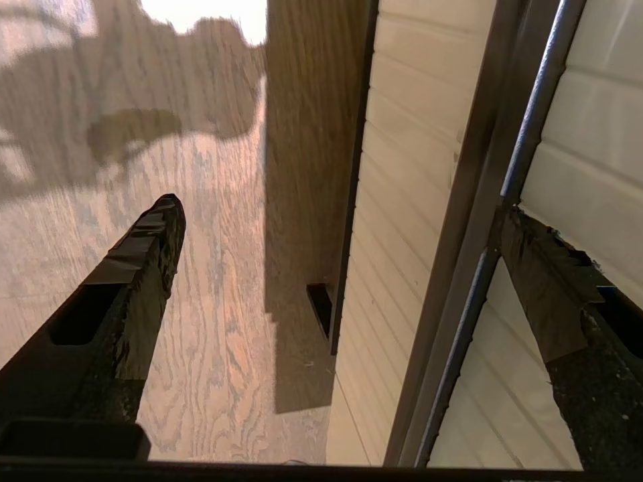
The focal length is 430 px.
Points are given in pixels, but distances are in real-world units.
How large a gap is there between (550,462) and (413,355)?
7.3cm

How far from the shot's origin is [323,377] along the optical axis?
23.02 inches

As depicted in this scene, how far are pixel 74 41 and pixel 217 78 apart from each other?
10.8cm

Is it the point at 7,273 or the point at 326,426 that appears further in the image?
the point at 326,426

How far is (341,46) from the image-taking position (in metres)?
0.368

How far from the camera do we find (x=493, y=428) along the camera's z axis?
171 mm

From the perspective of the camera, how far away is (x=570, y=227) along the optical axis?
5.08 inches

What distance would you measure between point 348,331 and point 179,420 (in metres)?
0.337

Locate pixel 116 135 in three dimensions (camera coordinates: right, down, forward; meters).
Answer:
(-0.173, -0.089, 0.359)

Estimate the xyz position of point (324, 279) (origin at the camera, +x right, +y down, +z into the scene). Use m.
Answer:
(0.003, 0.044, 0.495)

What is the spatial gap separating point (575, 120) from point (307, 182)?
316mm

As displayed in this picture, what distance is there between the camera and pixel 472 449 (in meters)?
0.186

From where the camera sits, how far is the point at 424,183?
0.689ft

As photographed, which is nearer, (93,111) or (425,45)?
(425,45)

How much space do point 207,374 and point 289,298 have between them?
0.148 meters

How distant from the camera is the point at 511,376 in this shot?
15.8 centimetres

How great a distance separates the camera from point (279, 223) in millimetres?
444

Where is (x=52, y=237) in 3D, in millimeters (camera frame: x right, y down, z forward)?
(-250, -3, 391)

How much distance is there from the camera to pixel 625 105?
110 mm

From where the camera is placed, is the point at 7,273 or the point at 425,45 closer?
the point at 425,45

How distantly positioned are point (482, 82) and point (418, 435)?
162 mm

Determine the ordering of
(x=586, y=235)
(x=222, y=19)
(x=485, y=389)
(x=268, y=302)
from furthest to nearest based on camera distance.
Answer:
(x=268, y=302) → (x=222, y=19) → (x=485, y=389) → (x=586, y=235)

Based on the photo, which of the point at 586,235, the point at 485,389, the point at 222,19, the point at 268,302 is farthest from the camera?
the point at 268,302
